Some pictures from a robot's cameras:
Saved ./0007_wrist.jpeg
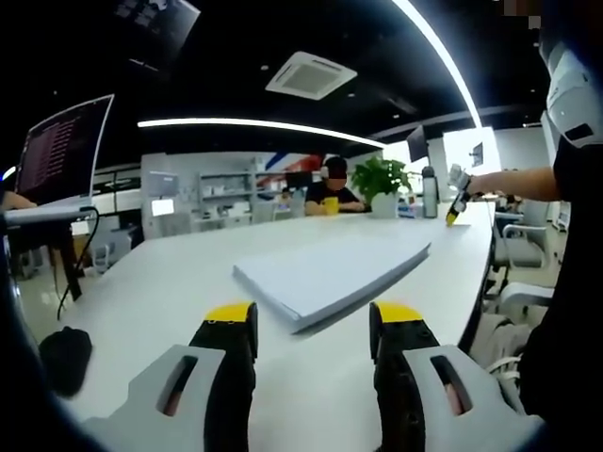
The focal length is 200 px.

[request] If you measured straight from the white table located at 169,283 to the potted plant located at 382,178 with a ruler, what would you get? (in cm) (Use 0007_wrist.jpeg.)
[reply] 91.8
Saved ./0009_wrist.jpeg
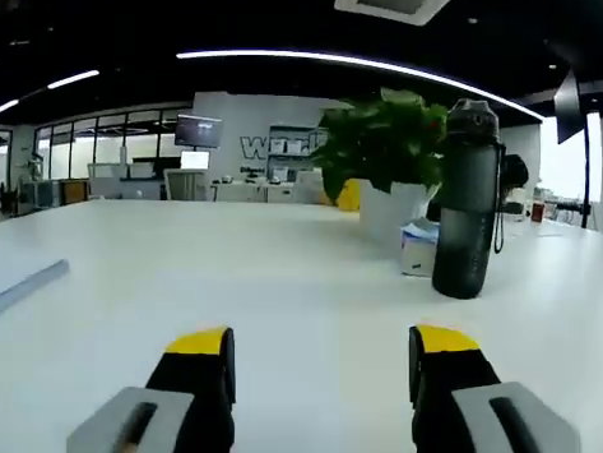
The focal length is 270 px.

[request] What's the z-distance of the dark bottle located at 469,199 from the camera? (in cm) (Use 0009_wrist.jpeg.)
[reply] 25.5
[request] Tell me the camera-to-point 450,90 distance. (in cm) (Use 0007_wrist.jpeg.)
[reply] 255.0
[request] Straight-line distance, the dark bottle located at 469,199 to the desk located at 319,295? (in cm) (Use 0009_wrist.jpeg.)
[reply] 20.2
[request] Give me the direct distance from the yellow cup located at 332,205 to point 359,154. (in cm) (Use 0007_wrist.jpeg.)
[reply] 547.7
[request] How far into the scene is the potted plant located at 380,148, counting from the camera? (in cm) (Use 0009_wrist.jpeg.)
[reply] 43.0
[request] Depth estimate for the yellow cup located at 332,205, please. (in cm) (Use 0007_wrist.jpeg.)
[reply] 137.1
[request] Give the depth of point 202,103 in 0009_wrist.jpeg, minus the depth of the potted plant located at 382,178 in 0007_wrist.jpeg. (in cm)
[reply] 397.3
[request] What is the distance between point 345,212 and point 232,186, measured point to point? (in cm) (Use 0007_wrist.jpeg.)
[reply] 440.7
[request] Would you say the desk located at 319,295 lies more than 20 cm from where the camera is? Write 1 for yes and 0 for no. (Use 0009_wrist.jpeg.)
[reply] 1
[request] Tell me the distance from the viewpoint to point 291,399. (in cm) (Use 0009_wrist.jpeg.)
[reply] 14.1
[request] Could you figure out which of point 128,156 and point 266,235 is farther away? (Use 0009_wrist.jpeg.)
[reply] point 128,156
